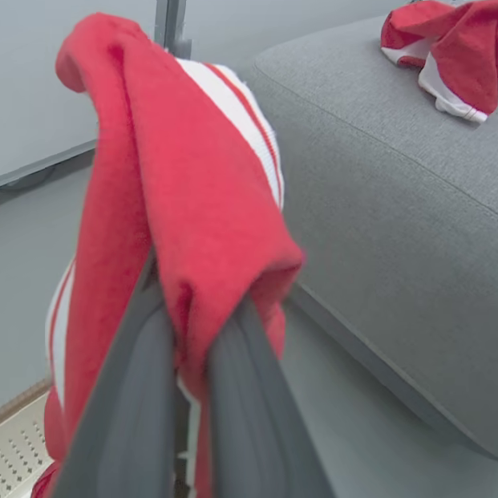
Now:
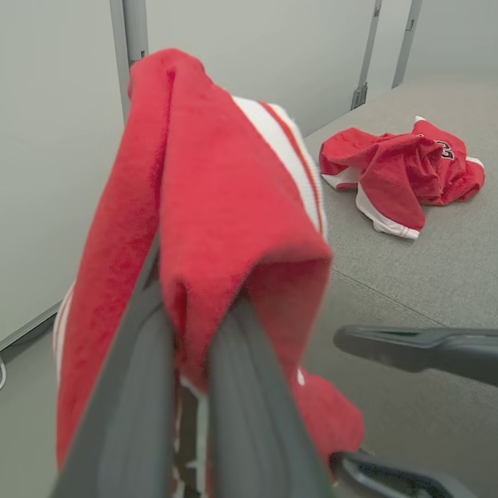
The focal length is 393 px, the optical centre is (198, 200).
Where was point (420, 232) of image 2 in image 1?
[488, 117]
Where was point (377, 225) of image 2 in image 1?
[440, 103]
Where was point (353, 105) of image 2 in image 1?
hidden
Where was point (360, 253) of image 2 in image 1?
[415, 129]
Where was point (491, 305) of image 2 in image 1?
out of view
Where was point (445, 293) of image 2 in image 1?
out of view
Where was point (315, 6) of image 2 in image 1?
out of view
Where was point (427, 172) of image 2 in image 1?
out of view
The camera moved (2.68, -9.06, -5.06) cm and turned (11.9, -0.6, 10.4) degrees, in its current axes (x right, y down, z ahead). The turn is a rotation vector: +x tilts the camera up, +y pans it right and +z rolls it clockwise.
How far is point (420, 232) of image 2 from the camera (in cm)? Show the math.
Same point in image 1: (488, 117)
Lens distortion: too large to triangulate
Depth by eye ~ 45.9 cm
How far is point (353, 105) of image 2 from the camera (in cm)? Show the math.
Same point in image 1: hidden, so can't triangulate
Depth by eye ~ 145.9 cm
